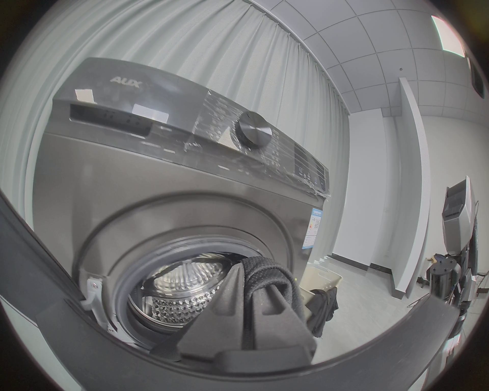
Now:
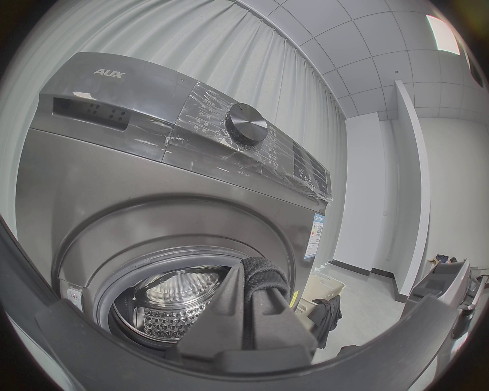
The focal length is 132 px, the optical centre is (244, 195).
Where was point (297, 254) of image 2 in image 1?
[296, 247]
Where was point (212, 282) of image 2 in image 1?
[216, 272]
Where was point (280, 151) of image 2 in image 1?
[282, 152]
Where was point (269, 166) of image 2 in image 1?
[272, 166]
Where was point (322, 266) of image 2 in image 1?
[322, 260]
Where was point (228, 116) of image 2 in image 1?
[237, 123]
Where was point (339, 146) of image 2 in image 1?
[341, 141]
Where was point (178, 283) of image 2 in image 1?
[183, 273]
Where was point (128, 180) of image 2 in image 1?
[153, 180]
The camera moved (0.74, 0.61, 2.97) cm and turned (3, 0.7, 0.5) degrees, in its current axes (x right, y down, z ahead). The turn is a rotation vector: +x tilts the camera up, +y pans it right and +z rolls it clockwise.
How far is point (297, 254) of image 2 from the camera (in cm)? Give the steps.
In image 1: (296, 247)
Lens distortion: too large to triangulate
Estimated depth ~ 26.9 cm
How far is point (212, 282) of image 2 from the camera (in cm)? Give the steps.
In image 1: (216, 272)
Lens distortion: too large to triangulate
Estimated depth ~ 47.1 cm
